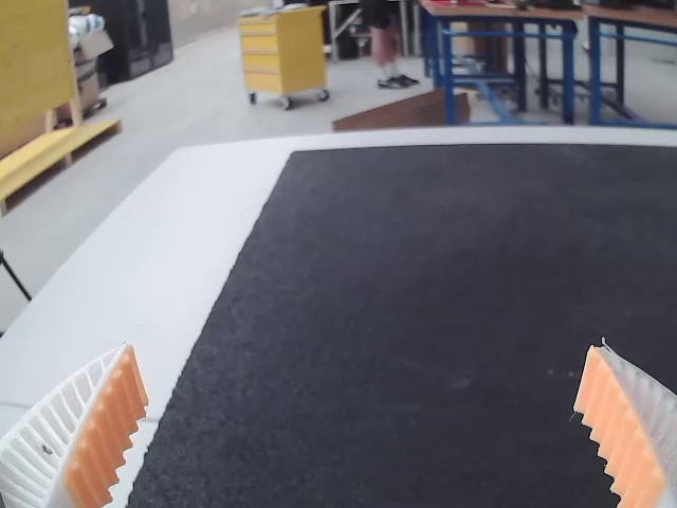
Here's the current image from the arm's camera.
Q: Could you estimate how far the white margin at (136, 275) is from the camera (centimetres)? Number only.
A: 62
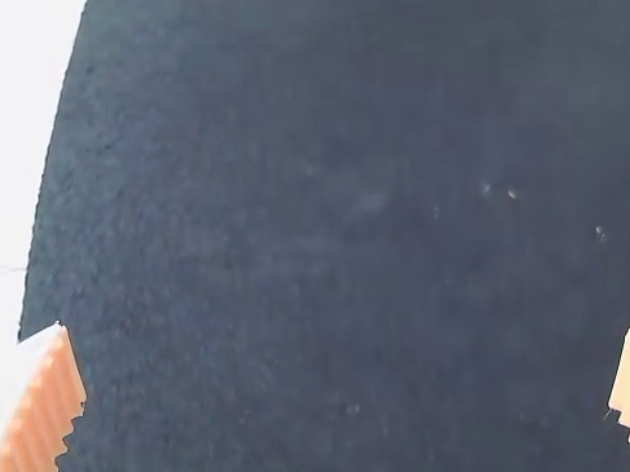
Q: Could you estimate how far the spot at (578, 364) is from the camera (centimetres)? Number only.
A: 37
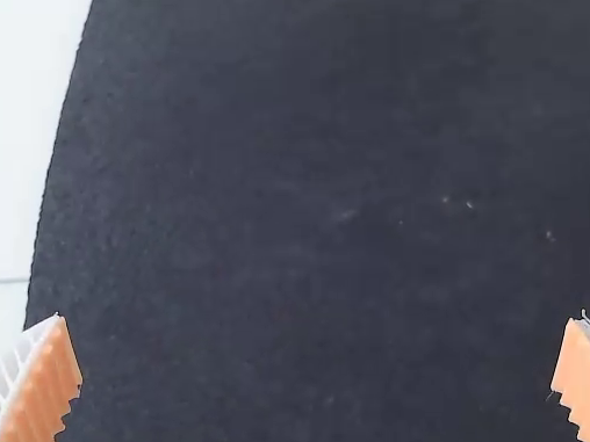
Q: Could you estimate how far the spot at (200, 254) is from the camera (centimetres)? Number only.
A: 41
